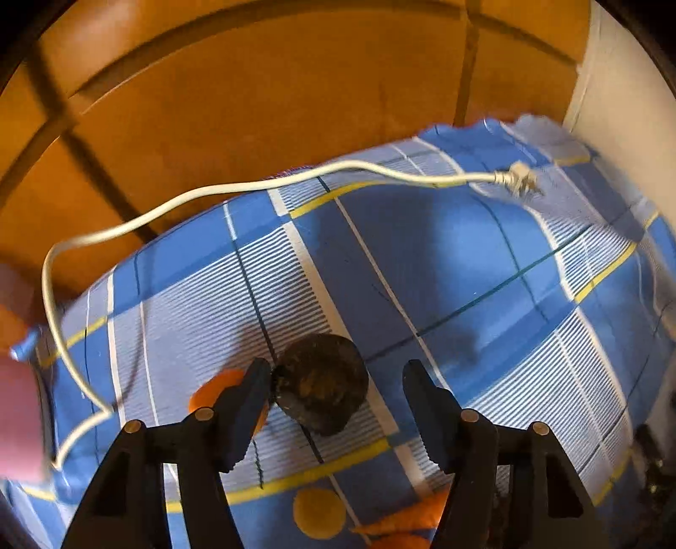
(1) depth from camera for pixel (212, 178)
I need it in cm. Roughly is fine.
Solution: about 20 cm
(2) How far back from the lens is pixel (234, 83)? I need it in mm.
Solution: about 140 mm
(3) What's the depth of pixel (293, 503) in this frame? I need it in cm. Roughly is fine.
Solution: about 10 cm
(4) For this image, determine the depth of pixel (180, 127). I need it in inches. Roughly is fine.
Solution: about 6 in
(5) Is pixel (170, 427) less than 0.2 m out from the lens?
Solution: yes
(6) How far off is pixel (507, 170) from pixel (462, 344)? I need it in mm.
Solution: about 175 mm
